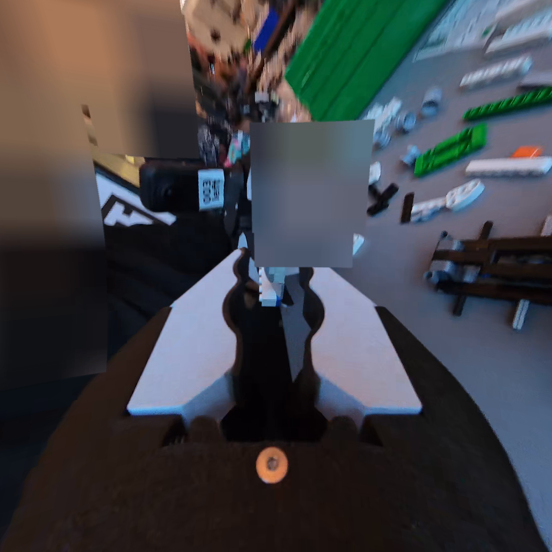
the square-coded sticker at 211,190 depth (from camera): 0.278 metres
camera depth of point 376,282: 0.256 metres
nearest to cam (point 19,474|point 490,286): point 490,286
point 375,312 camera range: 0.090 metres
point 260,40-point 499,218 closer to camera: point 499,218
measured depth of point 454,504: 0.044 metres
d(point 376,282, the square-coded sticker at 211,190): 0.190 metres
